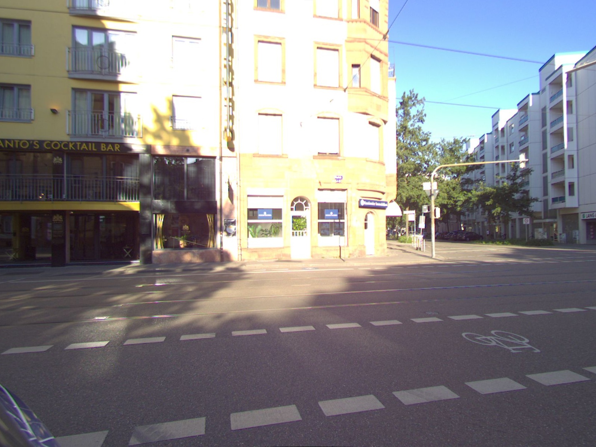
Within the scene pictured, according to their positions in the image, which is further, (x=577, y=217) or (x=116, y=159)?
(x=577, y=217)

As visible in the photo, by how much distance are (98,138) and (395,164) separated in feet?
56.3

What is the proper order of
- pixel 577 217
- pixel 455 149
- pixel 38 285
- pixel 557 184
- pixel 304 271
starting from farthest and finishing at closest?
pixel 455 149 → pixel 557 184 → pixel 577 217 → pixel 304 271 → pixel 38 285

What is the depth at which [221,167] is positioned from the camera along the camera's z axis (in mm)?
17820

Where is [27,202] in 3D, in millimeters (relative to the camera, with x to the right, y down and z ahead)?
(-11537, -894, 16316)

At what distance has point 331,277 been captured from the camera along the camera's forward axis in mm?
11868

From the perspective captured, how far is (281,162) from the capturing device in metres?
18.4

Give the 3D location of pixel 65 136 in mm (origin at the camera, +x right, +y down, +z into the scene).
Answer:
(-10044, -3674, 16447)

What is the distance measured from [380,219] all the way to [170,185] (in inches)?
442

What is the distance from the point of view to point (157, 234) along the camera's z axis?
20811mm

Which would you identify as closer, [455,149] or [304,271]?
[304,271]

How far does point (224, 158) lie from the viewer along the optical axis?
702 inches

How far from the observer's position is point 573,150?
37.2 metres

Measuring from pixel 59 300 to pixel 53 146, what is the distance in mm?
10642

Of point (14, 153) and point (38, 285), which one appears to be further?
point (14, 153)

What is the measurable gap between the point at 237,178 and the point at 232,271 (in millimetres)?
4864

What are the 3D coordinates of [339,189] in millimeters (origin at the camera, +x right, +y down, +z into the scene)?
(2168, -1701, 19045)

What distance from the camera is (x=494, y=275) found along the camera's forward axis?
11642 millimetres

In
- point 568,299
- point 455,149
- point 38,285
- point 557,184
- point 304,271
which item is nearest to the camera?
point 568,299

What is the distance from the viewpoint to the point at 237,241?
17.9 meters

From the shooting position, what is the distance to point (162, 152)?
679 inches

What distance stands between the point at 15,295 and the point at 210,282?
4716mm

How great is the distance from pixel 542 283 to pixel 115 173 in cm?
1706
